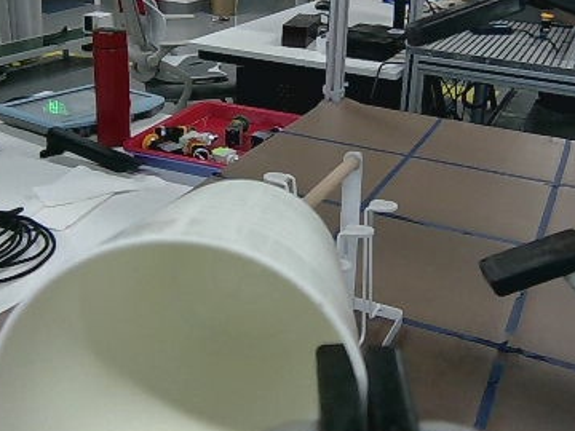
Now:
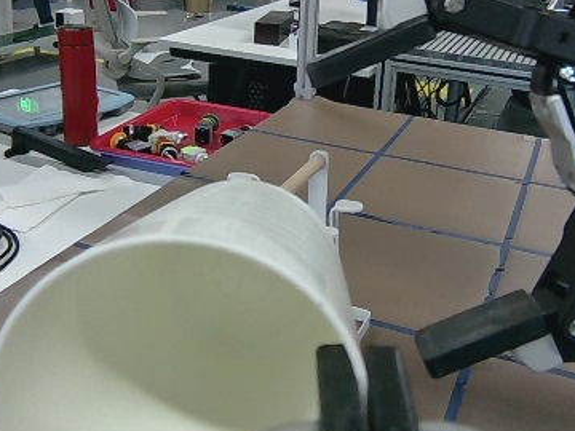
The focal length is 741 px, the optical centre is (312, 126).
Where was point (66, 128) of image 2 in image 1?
[100, 129]
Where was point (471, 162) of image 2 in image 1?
[501, 164]
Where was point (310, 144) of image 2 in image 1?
[340, 145]
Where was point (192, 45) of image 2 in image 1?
[221, 48]
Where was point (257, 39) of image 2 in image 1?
[285, 41]
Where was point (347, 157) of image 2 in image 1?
[377, 158]
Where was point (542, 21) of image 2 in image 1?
moved
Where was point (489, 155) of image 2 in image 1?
[519, 157]
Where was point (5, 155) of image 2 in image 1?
[40, 156]
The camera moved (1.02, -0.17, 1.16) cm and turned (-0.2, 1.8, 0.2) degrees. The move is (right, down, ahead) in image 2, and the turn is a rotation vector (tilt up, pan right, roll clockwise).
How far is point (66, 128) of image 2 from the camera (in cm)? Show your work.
Match in image 1: (100, 129)
Lens distortion: small
With the camera's turn undone = (100, 129) rotated by (0.2, -1.8, -0.2) degrees = (75, 127)
Shift in x = 75 − 66 = 9 px, too small to triangulate
Depth by eye ≈ 137.6 cm
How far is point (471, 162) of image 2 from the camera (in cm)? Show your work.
Match in image 1: (501, 164)
Lens distortion: small
With the camera's turn undone = (501, 164) rotated by (0.2, -1.8, -0.2) degrees = (476, 161)
Shift in x = 476 − 471 = 5 px, too small to triangulate
Depth by eye ≈ 122.5 cm
